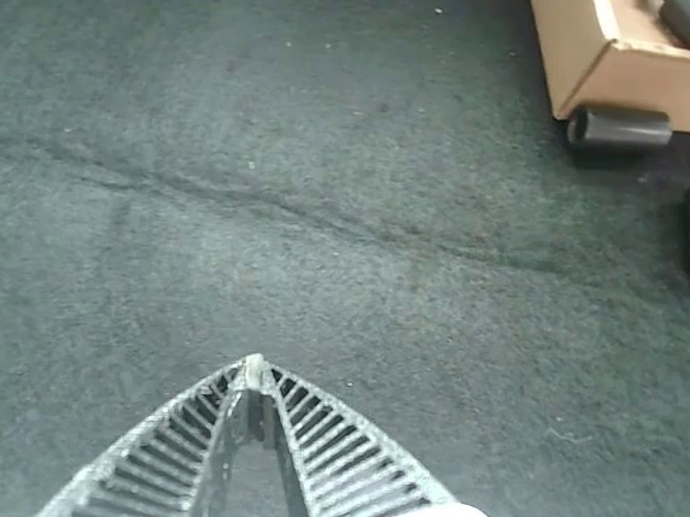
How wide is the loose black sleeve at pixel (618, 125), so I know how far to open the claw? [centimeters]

1.7

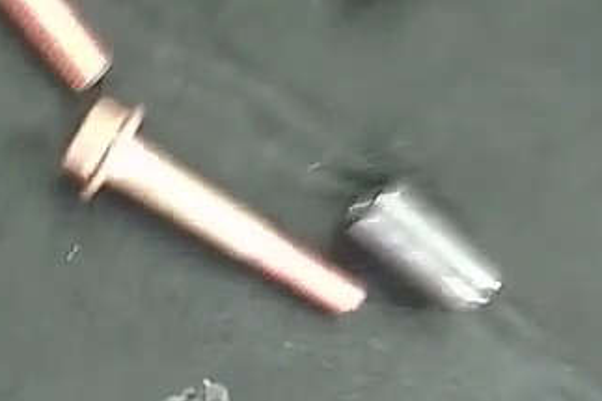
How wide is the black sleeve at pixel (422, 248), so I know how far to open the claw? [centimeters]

1.8

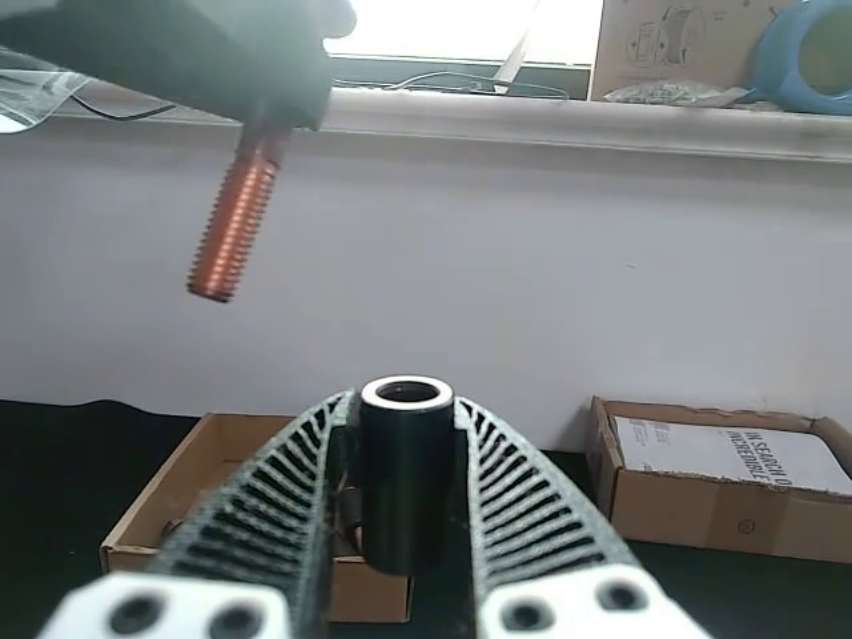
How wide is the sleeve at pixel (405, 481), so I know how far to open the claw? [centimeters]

1.8

